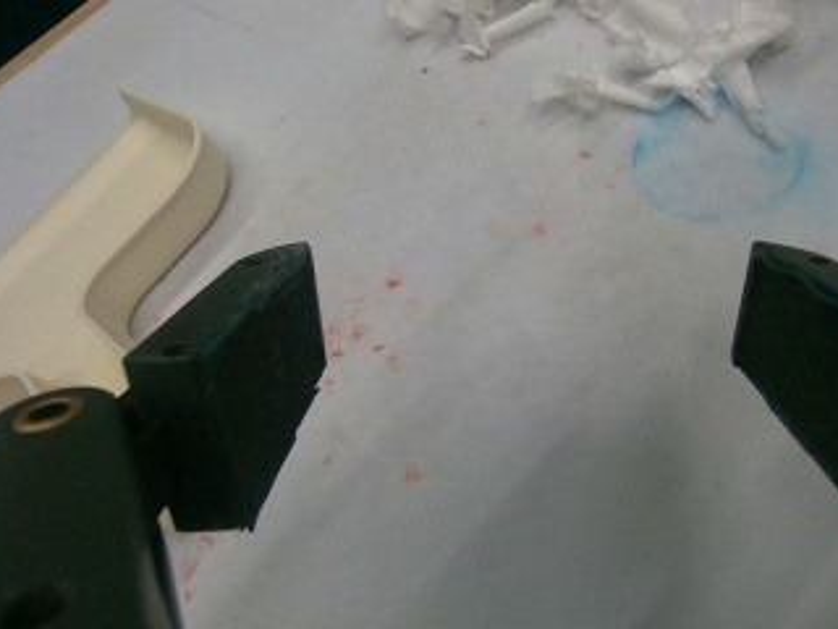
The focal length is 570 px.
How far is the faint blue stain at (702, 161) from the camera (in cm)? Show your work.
True size ≈ 4.8 cm
Opposite edges: (632, 161), (818, 161)
Size in pixels = 818 - 632 = 186 px
Depth = focal length * true size / size in pixels = 570 * 4.8 / 186 = 14.7 cm
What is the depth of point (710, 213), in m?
0.149
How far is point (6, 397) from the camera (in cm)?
16.8
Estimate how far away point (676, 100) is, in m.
0.172
